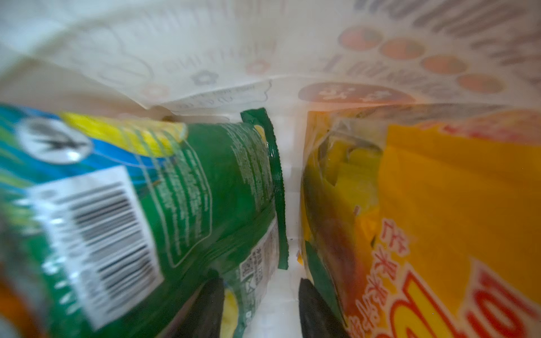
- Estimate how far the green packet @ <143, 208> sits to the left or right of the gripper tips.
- Left: 3.5 cm.
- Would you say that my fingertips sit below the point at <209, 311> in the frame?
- No.
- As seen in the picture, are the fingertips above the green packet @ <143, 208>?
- No.
